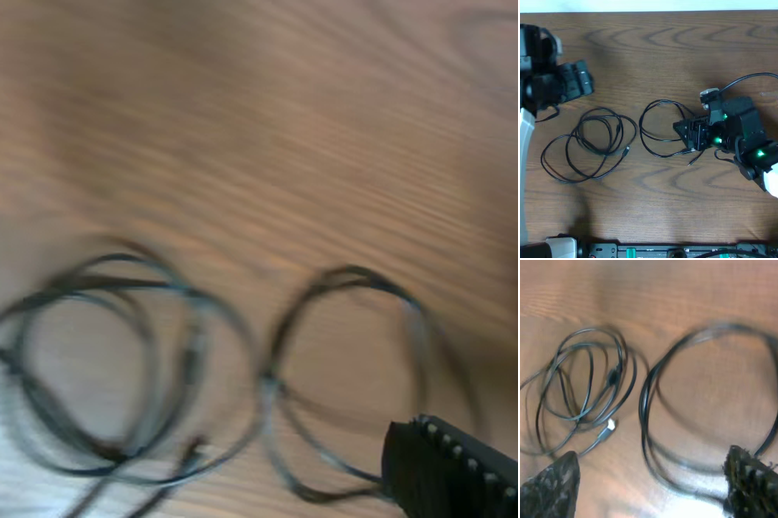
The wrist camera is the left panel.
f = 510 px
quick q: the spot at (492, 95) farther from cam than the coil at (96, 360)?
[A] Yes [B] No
A

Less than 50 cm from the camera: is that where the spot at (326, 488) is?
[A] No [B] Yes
B

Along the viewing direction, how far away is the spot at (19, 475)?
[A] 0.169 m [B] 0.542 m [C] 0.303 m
C

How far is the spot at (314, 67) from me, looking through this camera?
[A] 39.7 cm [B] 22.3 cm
A

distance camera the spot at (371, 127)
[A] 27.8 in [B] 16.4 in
B

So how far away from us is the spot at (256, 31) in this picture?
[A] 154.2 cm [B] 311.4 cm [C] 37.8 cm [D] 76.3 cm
C

